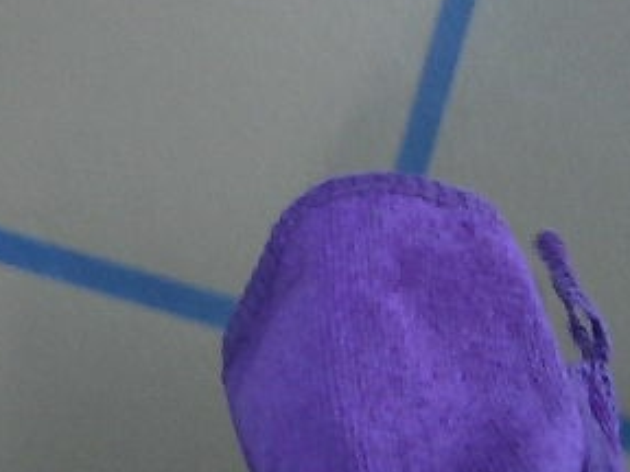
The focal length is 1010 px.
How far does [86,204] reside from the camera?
35.1cm

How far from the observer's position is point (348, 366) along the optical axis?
18.5 centimetres

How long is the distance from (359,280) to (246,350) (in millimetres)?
27

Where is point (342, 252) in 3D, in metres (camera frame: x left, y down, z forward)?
(-0.005, 0.003, 0.198)

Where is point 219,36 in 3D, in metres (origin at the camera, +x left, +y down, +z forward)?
(0.034, -0.072, 0.364)

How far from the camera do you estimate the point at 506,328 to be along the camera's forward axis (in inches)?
7.85

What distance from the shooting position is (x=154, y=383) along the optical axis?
339 mm

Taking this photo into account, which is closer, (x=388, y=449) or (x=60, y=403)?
(x=388, y=449)

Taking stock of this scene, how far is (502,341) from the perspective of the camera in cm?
19.7

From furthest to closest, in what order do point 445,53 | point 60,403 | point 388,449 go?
point 445,53 > point 60,403 > point 388,449

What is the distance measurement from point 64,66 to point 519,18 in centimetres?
16.4

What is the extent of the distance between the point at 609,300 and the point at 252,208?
12.8 centimetres

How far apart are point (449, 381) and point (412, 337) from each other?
0.011 metres

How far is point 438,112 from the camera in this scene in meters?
0.359

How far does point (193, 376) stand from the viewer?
0.339 meters

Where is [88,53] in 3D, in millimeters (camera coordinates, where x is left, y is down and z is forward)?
(80, -64, 363)

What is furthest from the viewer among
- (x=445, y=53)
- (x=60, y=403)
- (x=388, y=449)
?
(x=445, y=53)

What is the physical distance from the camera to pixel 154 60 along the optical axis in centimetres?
36.2

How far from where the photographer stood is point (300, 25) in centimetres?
36.6

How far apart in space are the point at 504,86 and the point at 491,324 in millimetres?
181

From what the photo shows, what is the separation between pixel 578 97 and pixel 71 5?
0.185m

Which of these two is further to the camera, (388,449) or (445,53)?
(445,53)
